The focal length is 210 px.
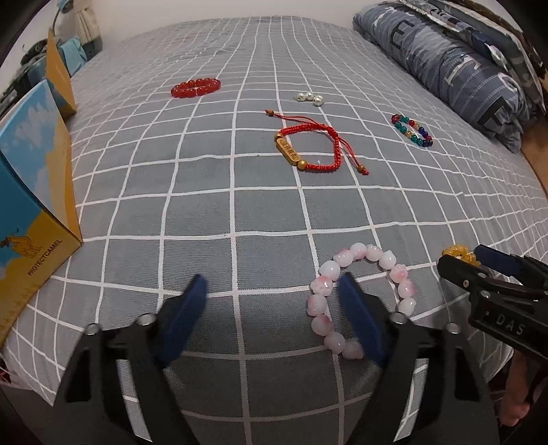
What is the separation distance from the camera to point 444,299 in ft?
0.37

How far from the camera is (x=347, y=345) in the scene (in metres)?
0.10

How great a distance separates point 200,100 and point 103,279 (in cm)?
23.3

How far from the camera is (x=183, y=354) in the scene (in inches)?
3.52

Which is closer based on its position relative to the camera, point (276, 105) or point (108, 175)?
point (108, 175)

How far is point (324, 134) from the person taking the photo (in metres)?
0.19

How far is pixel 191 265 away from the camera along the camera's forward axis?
119mm

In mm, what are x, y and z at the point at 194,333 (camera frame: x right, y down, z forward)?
(-42, 58, 97)

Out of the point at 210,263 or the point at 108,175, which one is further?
the point at 108,175

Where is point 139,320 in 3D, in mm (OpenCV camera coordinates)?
(-52, 38, 65)

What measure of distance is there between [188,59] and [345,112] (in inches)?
17.14

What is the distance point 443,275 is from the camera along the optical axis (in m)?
0.12

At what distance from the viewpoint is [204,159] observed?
16.4cm

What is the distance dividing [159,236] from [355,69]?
1.862 feet

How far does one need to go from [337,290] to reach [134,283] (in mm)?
125

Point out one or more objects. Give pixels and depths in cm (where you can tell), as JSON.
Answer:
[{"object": "grey checked bedspread", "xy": [205, 191], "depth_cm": 14.8}, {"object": "pink bead bracelet", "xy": [362, 254]}, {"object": "gold bar", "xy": [287, 150], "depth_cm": 16.6}]

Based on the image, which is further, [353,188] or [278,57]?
[278,57]

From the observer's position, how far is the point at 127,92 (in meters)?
0.27
